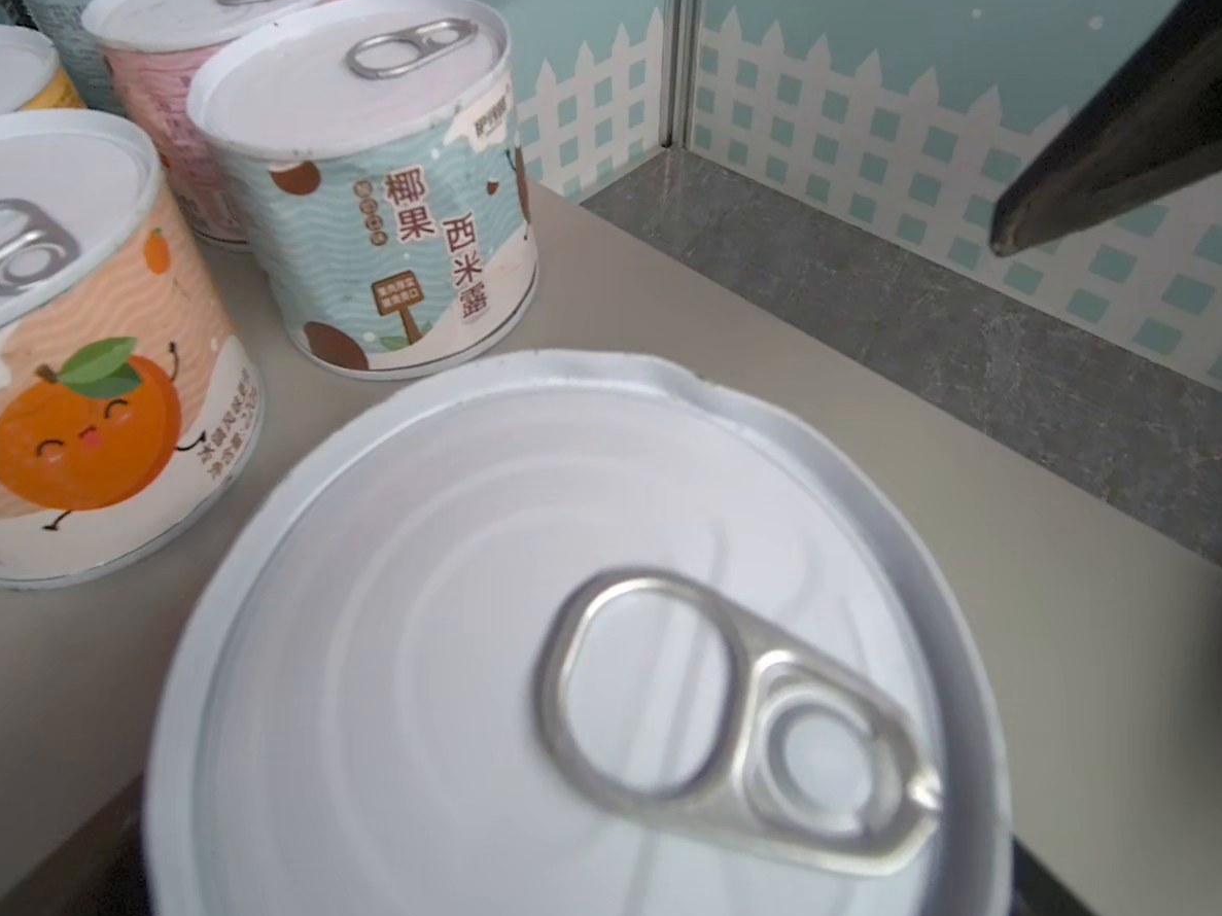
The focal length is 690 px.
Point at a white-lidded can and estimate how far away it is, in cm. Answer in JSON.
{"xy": [582, 743], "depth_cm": 6.2}
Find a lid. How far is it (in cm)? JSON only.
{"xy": [362, 70], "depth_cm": 16.0}
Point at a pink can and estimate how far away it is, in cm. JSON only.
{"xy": [164, 19], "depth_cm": 19.3}
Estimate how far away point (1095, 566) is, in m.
0.131
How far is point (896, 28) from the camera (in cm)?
68.9
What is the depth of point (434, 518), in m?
0.077
